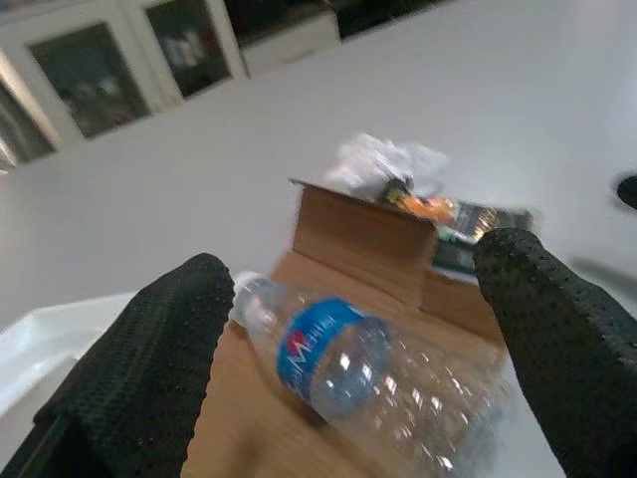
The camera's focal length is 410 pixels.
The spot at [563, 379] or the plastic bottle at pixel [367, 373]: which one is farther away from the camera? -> the plastic bottle at pixel [367, 373]
